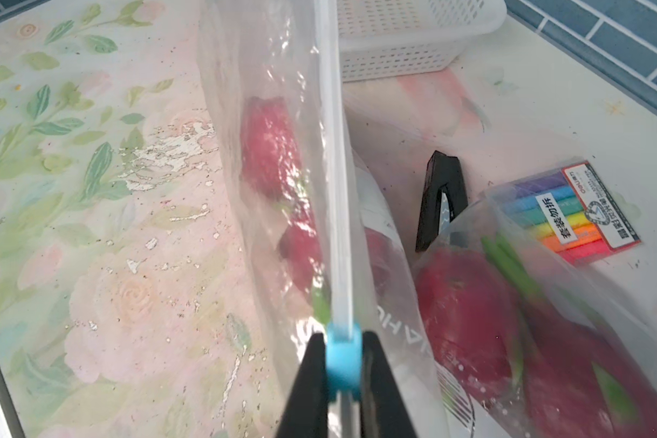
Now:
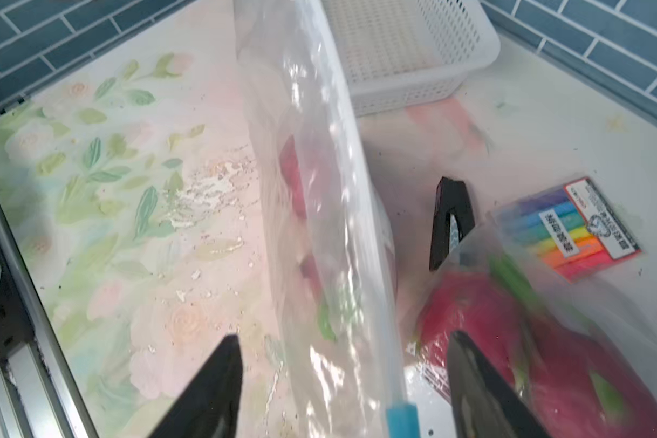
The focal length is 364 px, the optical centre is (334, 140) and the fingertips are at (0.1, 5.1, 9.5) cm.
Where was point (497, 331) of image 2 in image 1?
[493, 318]
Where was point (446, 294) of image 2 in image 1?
[437, 275]
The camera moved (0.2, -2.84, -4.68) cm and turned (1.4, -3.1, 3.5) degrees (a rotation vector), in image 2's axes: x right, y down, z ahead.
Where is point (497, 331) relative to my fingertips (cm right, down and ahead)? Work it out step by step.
In image 1: (493, 318)
Lens distortion: small
Corrected for the turn = (493, 318) rotated by (-1.4, 3.1, -3.5) degrees = (531, 323)
Parallax in x = 531 − 497 = 34 px
Pixels from centre = 531 − 334 = 197 px
Depth = (focal length × move right − pixels from centre × move ahead) / parallax = (364 × 0.2 − 197 × (-4.68)) / 34 = (72.8 − (-921.96)) / 34 = 994.76 / 34 = 29.3 cm
Right of the camera ≈ 13.1 cm
Down from the camera ≈ 14.3 cm
From the fingertips = (right, down, depth) − fingertips = (13.1, 14.3, 29.3) − (0.1, 5.1, 9.5) = (13.0, 9.2, 19.8) cm
Would the fingertips close on that exact spot? no
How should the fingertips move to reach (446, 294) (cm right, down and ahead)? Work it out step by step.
In image 1: (437, 275)
Lens distortion: small
Corrected for the turn = (437, 275) rotated by (-1.4, 3.1, -3.5) degrees = (468, 280)
Parallax in x = 468 − 446 = 22 px
Pixels from centre = 468 − 334 = 134 px
Depth = (focal length × move right − pixels from centre × move ahead) / parallax = (364 × 0.2 − 134 × (-4.68)) / 22 = (72.8 − (-627.12)) / 22 = 699.92 / 22 = 31.8 cm
Right of the camera ≈ 9.8 cm
Down from the camera ≈ 12.5 cm
From the fingertips = (right, down, depth) − fingertips = (9.8, 12.5, 31.8) − (0.1, 5.1, 9.5) = (9.7, 7.4, 22.3) cm
Would the fingertips close on that exact spot? no
